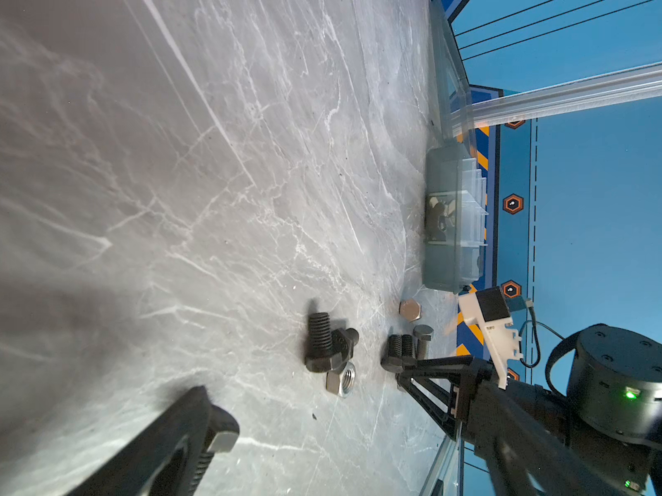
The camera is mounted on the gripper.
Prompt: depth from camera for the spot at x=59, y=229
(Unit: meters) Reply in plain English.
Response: Maybe 0.091 meters.

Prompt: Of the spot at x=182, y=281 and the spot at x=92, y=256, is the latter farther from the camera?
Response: no

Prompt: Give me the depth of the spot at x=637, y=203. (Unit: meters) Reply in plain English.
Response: Depth: 0.535 meters.

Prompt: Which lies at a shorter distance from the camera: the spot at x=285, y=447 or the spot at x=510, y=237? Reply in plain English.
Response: the spot at x=285, y=447

